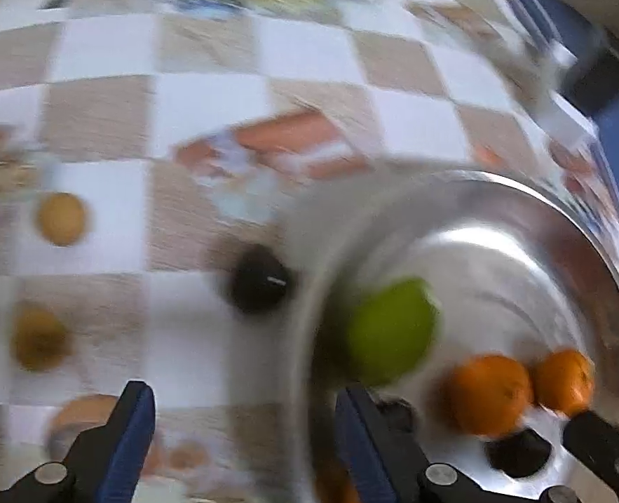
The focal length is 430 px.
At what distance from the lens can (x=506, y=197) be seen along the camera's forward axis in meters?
0.226

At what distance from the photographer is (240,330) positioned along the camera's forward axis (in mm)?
187

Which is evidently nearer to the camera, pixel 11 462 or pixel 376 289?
pixel 11 462

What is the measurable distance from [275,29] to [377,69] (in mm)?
74

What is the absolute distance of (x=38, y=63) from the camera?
214 mm

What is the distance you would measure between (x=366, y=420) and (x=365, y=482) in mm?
15

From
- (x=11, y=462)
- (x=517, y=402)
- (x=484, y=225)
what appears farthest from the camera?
(x=484, y=225)

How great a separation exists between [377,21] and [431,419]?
0.917 ft

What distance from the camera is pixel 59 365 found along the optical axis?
160 millimetres

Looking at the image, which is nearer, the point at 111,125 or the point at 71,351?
the point at 71,351

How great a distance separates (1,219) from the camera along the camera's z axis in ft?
0.575

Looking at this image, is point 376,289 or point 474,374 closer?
point 474,374

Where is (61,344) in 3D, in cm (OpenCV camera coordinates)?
(-9.9, 3.7, 14.9)

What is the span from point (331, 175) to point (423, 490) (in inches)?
7.06

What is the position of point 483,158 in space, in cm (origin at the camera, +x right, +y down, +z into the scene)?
(11.7, -6.2, 26.8)

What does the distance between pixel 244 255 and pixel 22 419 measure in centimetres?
12.4

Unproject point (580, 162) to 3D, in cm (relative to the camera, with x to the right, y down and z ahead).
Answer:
(23.2, -7.7, 30.7)

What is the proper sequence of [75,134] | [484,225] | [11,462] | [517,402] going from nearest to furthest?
[11,462] → [517,402] → [75,134] → [484,225]

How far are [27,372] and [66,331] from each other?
2.7 centimetres

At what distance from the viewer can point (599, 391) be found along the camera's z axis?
0.723ft

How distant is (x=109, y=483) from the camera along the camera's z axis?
0.070 meters

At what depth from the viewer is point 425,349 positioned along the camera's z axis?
0.177 m

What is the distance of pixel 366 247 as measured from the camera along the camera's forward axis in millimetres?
195
